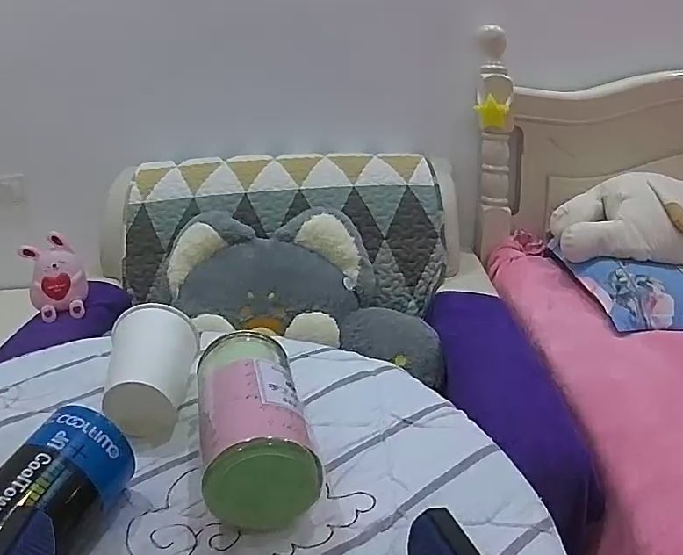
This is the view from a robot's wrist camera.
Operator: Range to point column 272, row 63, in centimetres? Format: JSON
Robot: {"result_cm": 114.5}
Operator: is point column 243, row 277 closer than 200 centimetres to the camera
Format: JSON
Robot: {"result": true}
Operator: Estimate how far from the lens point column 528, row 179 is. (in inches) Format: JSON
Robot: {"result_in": 46.7}
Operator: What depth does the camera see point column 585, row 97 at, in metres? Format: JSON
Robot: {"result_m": 1.100}
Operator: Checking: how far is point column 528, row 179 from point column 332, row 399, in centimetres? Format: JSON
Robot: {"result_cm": 95.6}
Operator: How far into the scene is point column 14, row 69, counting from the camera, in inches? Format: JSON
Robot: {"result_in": 44.4}
